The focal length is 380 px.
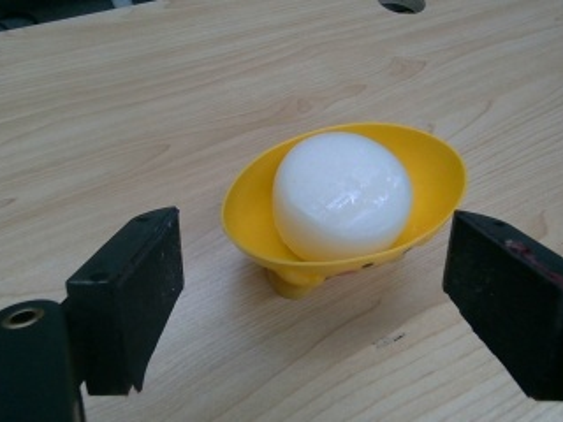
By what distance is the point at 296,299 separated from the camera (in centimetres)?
20.9

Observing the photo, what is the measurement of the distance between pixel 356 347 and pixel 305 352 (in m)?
0.027

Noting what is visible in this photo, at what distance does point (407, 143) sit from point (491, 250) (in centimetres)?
13.6

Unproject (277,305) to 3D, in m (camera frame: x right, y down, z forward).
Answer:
(-0.002, 0.051, 0.207)

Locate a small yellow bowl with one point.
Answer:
(431, 166)

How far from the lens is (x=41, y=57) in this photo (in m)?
0.297

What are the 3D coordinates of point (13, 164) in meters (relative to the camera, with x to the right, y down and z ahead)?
(-0.172, -0.030, 0.241)

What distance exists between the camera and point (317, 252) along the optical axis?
17.0 centimetres

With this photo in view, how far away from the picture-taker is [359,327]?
20.3cm

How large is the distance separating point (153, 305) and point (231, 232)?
0.089 meters

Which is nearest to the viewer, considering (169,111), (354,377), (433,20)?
(354,377)

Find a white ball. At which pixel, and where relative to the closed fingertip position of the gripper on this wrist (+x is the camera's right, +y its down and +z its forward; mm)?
(340,194), offset (18, -15, 56)

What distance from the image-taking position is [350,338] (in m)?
0.200

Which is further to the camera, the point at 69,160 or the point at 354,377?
the point at 69,160

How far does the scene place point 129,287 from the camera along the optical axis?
69 mm

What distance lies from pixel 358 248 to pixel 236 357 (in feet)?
0.273

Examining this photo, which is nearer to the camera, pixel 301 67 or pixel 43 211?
pixel 43 211

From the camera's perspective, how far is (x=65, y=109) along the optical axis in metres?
0.270

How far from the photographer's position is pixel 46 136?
256 mm
